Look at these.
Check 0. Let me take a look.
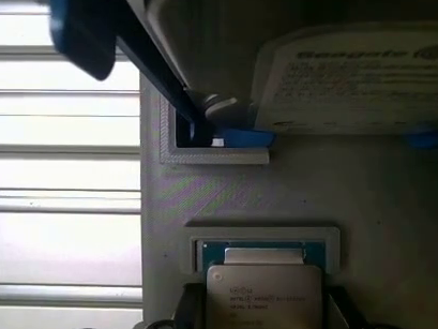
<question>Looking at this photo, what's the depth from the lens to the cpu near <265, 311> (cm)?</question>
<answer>Looks like 14.9 centimetres.</answer>
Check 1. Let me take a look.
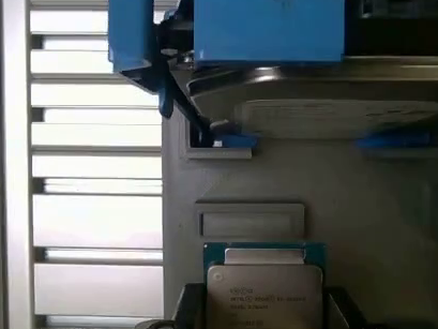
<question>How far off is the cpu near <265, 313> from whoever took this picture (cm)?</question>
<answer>Close to 13.9 centimetres.</answer>
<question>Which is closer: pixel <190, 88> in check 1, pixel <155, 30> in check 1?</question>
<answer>Pixel <155, 30> in check 1 is closer to the camera.</answer>
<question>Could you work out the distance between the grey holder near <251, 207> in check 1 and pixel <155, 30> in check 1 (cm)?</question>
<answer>Looks like 15.3 centimetres.</answer>
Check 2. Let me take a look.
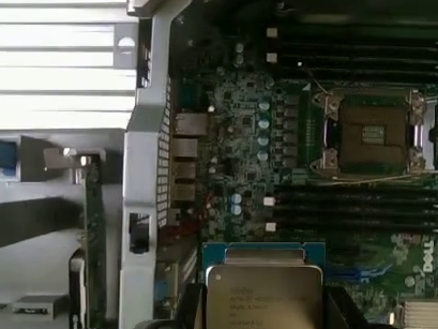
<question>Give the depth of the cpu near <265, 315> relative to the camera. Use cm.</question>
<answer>That's 13.5 centimetres.</answer>
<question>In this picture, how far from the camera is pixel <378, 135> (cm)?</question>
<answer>Looks like 35.1 centimetres.</answer>
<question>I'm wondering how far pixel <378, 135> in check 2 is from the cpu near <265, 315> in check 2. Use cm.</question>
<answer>Approximately 25.7 centimetres.</answer>
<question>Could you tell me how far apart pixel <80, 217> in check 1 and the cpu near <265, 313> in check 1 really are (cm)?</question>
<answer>Just about 13.9 centimetres.</answer>
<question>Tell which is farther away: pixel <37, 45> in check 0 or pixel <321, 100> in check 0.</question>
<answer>The farther one is pixel <37, 45> in check 0.</answer>
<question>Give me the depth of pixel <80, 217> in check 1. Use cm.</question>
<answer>It's about 24.0 centimetres away.</answer>
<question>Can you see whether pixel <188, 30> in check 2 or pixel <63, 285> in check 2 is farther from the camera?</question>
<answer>That would be pixel <63, 285> in check 2.</answer>
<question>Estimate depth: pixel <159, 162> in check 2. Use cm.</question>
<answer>Somewhere near 21.6 centimetres.</answer>
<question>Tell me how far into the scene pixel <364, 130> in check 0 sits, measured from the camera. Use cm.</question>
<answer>That's 13.9 centimetres.</answer>
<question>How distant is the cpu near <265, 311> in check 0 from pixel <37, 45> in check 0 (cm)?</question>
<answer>It's about 13.8 centimetres.</answer>
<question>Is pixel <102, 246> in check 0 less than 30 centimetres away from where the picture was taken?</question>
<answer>Yes.</answer>
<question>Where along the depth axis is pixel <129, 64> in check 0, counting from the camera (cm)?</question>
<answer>Close to 17.1 centimetres.</answer>
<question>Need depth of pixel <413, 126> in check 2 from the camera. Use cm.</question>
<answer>I'd say 34.7 centimetres.</answer>
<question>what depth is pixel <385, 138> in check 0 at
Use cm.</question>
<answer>I'd estimate 16.1 centimetres.</answer>
